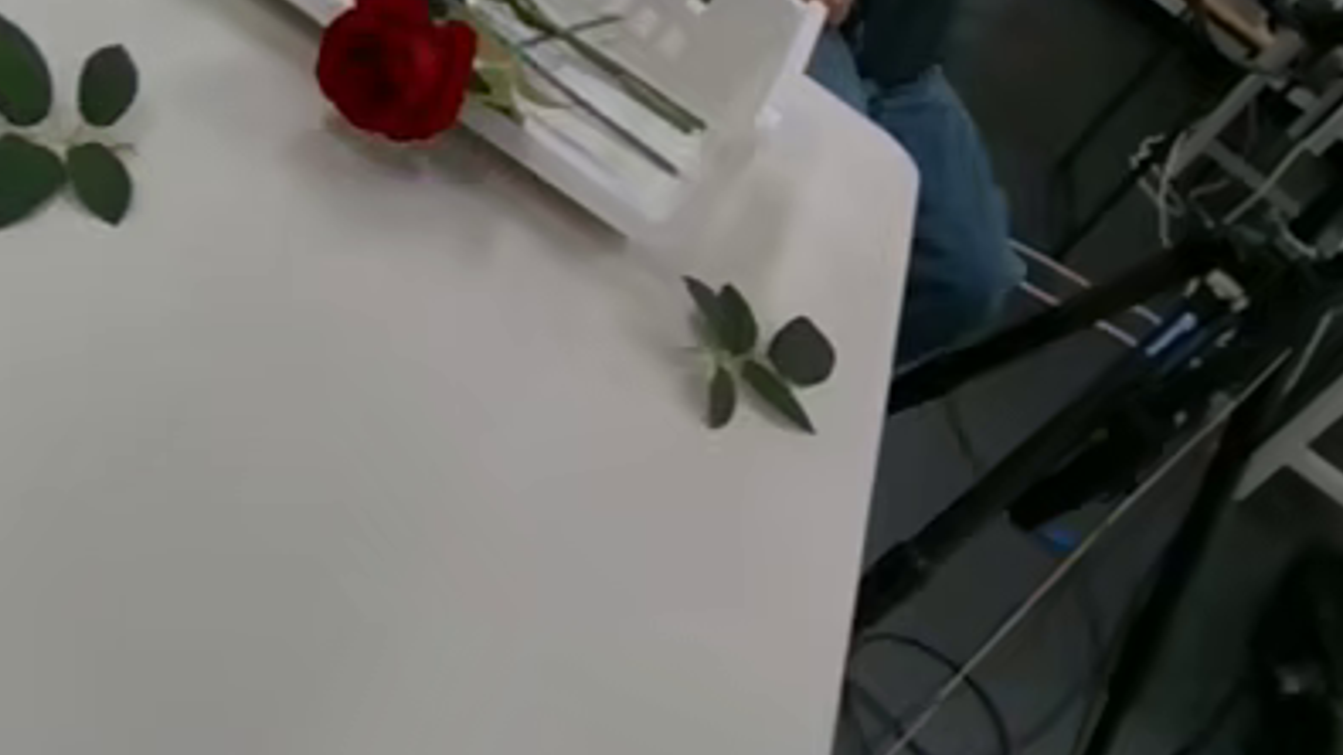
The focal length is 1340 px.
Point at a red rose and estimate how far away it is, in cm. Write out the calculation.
Location: (392, 59)
Endpoints: (333, 20), (461, 111)
Size in pixels = sqrt((461 - 333)^2 + (111 - 20)^2) = 157 px
Actual size: about 8.4 cm
Distance = focal length * actual size / size in pixels = 1340 * 8.4 / 157 = 71.7 cm
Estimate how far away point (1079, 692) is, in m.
2.05
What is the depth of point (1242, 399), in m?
1.37
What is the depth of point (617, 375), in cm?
73.5
